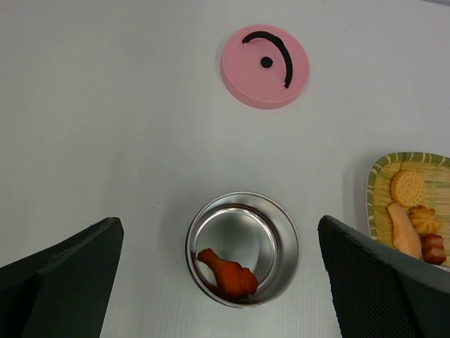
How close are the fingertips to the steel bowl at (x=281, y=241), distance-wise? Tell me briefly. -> Close to 9.9 in.
